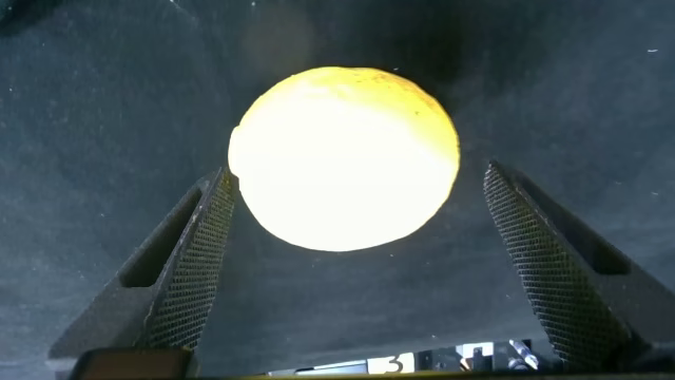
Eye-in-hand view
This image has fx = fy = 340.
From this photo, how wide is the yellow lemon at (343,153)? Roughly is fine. 8 centimeters
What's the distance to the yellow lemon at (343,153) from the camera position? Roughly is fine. 10 centimeters
